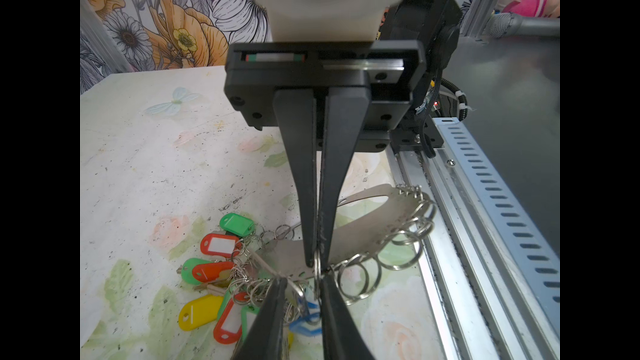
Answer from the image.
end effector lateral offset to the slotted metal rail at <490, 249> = 19.0 centimeters right
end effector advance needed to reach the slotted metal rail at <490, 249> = 8.6 centimeters
